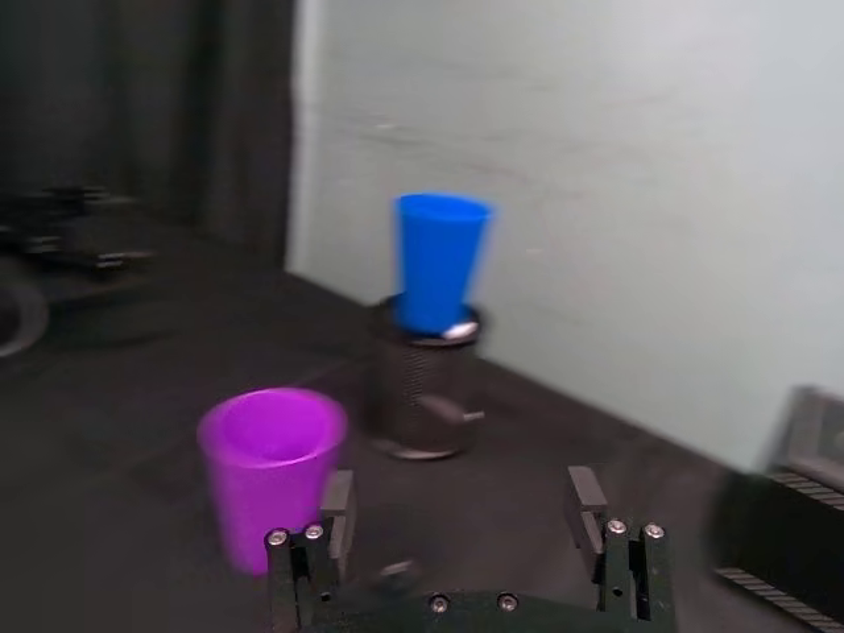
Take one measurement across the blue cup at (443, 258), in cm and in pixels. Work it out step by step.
True span ≈ 9.6 cm
Edge pixels: (443, 194), (443, 331)
Apparent span = 331 - 194 = 137 px
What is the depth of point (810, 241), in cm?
59.9
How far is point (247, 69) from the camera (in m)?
0.896
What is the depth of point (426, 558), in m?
0.301
